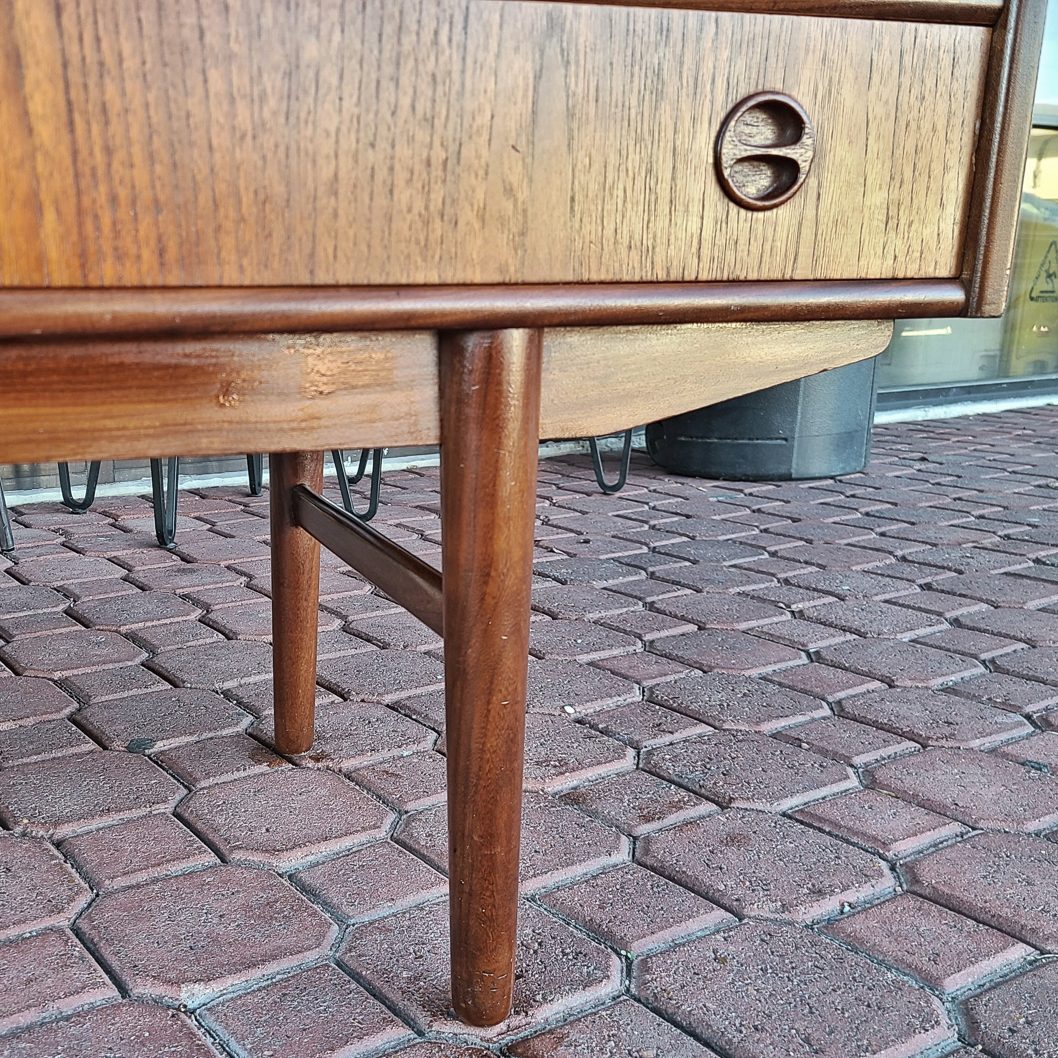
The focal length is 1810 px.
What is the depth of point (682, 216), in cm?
81.4
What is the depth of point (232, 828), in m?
1.156
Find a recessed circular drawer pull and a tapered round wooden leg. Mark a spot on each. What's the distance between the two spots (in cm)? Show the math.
Recessed circular drawer pull: pixel (765, 150), depth ≈ 81.6 cm
Tapered round wooden leg: pixel (488, 642), depth ≈ 86.3 cm
Difference in the image plane ≈ 25.8 cm
Depth difference = 86.3 − 81.6 = 4.7 cm
Total distance = √(difference in the image plane² + depth difference²) = √(25.8² + 4.7²) = 26.2 cm
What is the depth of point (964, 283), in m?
0.866
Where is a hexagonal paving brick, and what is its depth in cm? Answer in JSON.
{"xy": [425, 973], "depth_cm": 99.6}
